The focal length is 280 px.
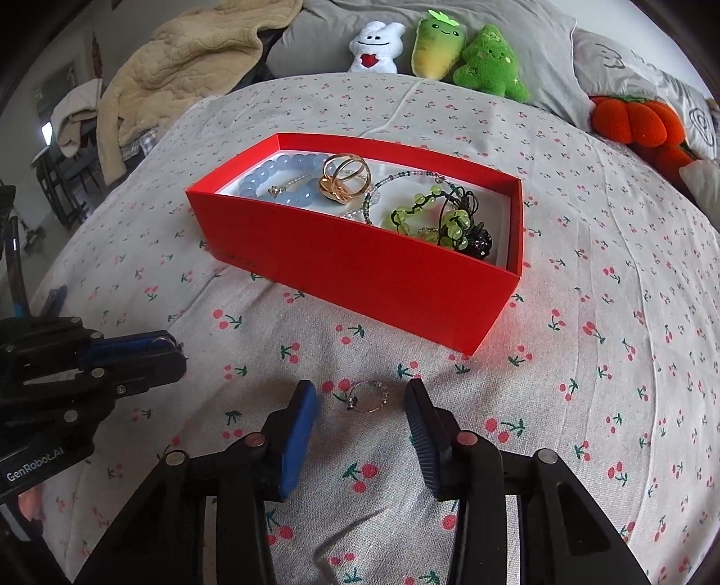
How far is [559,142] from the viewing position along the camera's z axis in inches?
9.61

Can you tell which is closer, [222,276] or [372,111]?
[222,276]

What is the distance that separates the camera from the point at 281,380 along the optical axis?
0.412 ft

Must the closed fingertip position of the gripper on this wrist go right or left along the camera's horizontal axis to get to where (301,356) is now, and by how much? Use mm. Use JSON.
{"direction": "left", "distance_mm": 30}

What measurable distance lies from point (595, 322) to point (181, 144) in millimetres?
697

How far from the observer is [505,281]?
3.44 inches

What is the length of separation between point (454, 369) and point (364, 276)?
2.35 inches

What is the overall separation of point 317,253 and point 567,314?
5.83 inches

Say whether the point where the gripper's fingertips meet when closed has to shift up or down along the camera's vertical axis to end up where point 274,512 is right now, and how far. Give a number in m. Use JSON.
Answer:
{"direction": "down", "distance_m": 0.043}

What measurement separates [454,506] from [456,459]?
0.135ft

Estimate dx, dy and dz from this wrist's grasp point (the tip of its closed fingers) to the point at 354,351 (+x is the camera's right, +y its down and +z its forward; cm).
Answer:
(-0.5, -2.0, 0.2)

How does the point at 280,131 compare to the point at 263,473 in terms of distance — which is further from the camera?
the point at 280,131

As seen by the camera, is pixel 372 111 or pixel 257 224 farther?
pixel 372 111

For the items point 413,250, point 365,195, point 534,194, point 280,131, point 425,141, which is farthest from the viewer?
point 280,131

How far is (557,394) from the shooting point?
0.356 feet

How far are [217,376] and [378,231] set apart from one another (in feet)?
0.344

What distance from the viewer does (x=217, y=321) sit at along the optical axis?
0.145m

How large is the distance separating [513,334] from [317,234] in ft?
0.357

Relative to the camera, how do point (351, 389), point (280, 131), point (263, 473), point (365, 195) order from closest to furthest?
1. point (263, 473)
2. point (351, 389)
3. point (365, 195)
4. point (280, 131)

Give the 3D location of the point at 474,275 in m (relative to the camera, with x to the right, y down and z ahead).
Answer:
(0.040, -0.015, 0.092)

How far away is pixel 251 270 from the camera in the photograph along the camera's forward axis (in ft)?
0.526

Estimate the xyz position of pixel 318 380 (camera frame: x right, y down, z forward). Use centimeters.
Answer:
(-2.0, 2.9, 12.4)

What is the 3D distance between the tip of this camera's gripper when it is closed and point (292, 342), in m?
0.044

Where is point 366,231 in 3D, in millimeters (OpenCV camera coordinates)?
(2, -31, 99)

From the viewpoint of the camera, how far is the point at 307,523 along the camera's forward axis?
86 mm

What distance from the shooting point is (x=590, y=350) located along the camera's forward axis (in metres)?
0.119

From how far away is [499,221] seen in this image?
12.7 centimetres
